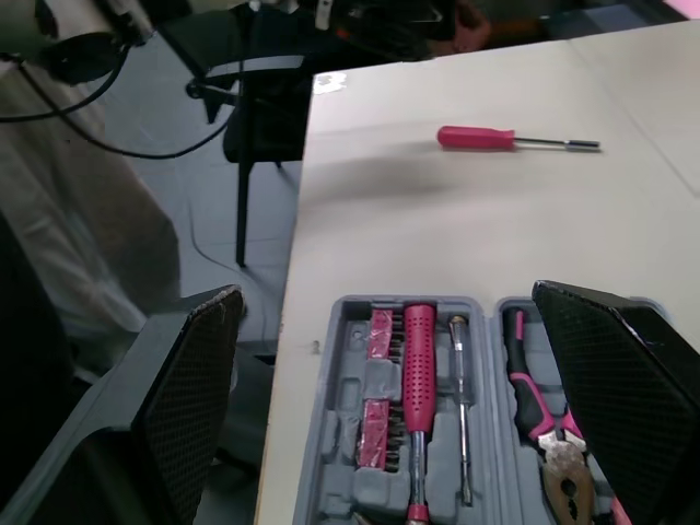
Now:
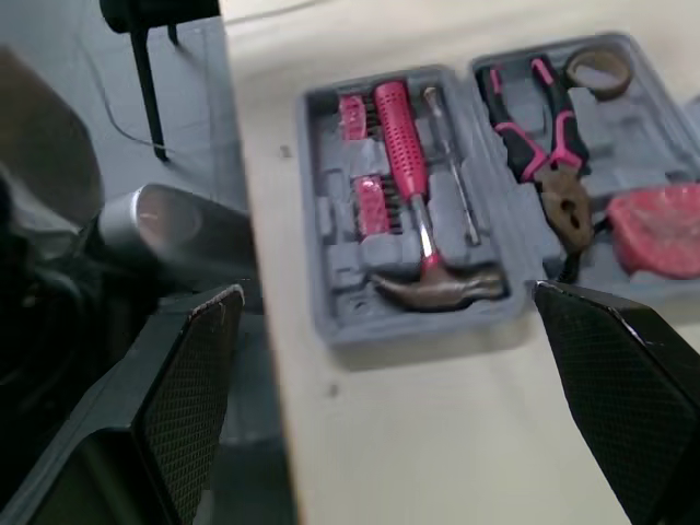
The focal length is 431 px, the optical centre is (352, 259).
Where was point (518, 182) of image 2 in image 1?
[522, 444]
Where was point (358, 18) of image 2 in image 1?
[410, 228]
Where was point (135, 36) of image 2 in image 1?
[242, 167]
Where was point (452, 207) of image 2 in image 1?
[451, 455]
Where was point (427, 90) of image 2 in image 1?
[454, 319]
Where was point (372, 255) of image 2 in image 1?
[361, 489]
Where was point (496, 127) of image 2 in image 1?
[510, 376]
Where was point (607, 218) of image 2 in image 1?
[611, 512]
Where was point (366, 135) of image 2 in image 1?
[387, 354]
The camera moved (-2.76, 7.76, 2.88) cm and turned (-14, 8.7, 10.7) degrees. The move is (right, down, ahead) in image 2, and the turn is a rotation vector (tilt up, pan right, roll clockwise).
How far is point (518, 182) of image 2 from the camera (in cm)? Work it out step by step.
In image 1: (522, 444)
Lens distortion: small
Without the rotation = (522, 444) rotated by (14, -8.7, -10.7) degrees = (461, 299)
Parallax in y = 299 − 182 = 117 px
Pixels from centre = 299 − 259 = 40 px
Depth = (focal length × move down − pixels from centre × move ahead) ÷ parallax = (431 × 7.76 − 40 × 2.88) ÷ 117 = (3344.56 − 115.2) ÷ 117 = 3229.36 ÷ 117 = 27.6 cm
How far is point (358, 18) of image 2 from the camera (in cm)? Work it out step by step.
In image 1: (410, 228)
Lens distortion: small
Without the rotation = (410, 228) rotated by (14, -8.7, -10.7) degrees = (328, 114)
Parallax in y = 114 − 18 = 96 px
Pixels from centre = 114 − 259 = -145 px
Depth = (focal length × move down − pixels from centre × move ahead) ÷ parallax = (431 × 7.76 − (-145) × 2.88) ÷ 96 = (3344.56 − (-417.6)) ÷ 96 = 3762.16 ÷ 96 = 39.2 cm
